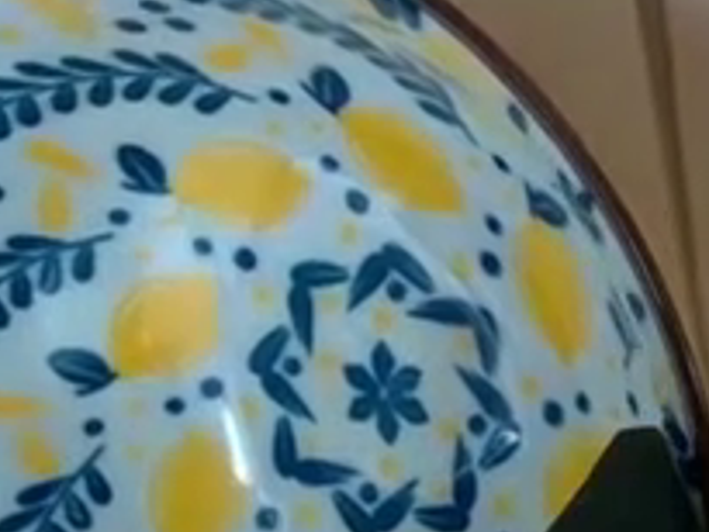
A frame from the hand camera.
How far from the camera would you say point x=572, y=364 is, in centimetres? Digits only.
13.5
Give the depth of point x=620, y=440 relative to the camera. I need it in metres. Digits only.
0.100
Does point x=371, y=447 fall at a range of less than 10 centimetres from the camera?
nope
